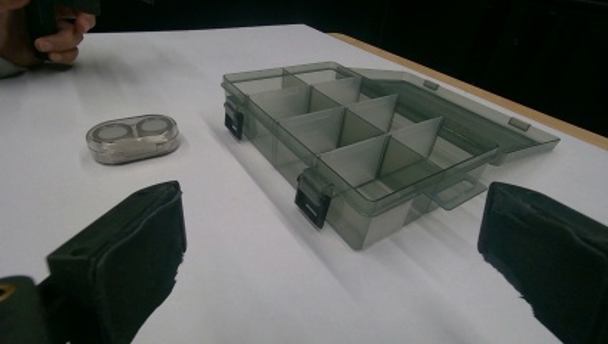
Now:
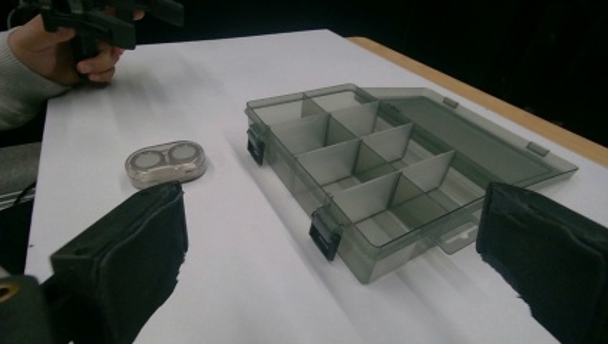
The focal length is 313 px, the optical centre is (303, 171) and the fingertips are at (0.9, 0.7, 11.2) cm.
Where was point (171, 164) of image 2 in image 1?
[139, 136]
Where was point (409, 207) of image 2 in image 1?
[398, 176]
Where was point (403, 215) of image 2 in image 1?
[393, 183]
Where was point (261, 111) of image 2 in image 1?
[240, 84]
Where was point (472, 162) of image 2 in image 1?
[458, 133]
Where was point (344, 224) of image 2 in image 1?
[334, 183]
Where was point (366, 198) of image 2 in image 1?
[355, 163]
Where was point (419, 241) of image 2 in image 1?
[415, 200]
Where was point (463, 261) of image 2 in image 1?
[460, 226]
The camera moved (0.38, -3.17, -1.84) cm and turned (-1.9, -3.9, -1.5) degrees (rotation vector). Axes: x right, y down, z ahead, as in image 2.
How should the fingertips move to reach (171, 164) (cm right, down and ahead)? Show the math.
In image 1: (139, 136)
Lens distortion: small
With the camera's turn undone = (139, 136) rotated by (1.9, 3.9, 1.5) degrees = (166, 123)
Shift in y = 123 − 164 = -41 px
Pixels from centre = 123 − 171 = -48 px
Depth = (focal length × move down − pixels from centre × move ahead) ÷ shift = (313 × (-3.17) − (-48) × (-1.84)) ÷ (-41) = (-992.21 − 88.32) ÷ (-41) = -1080.53 ÷ (-41) = 26.4 cm
Right of the camera = (x − centre x) × depth ÷ focal length = (171 − 303) × 26.4 ÷ 313 = -11.1 cm
Down from the camera = (y − centre y) × depth ÷ focal length = (164 − 171) × 26.4 ÷ 313 = -0.6 cm
Offset = (right, down, depth) − fingertips = (-11.1, -0.6, 26.4) − (0.9, 0.7, 11.2) = (-12.0, -1.3, 15.2) cm
Between the fingers? no
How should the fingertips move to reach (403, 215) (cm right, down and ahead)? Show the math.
In image 1: (393, 183)
Lens distortion: small
With the camera's turn undone = (393, 183) rotated by (1.9, 3.9, 1.5) degrees = (416, 175)
Shift in y = 175 − 215 = -40 px
Pixels from centre = 175 − 171 = 4 px
Depth = (focal length × move down − pixels from centre × move ahead) ÷ shift = (313 × (-3.17) − 4 × (-1.84)) ÷ (-40) = (-992.21 − (-7.36)) ÷ (-40) = -984.85 ÷ (-40) = 24.6 cm
Right of the camera = (x − centre x) × depth ÷ focal length = (403 − 303) × 24.6 ÷ 313 = 7.9 cm
Down from the camera = (y − centre y) × depth ÷ focal length = (215 − 171) × 24.6 ÷ 313 = 3.5 cm
Offset = (right, down, depth) − fingertips = (7.9, 3.5, 24.6) − (0.9, 0.7, 11.2) = (7.0, 2.8, 13.4) cm
Between the fingers? no
